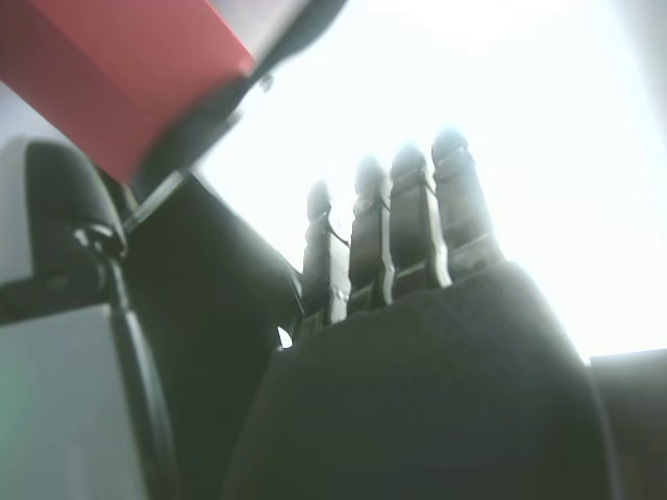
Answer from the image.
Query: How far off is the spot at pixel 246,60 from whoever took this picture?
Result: Approximately 236 mm.
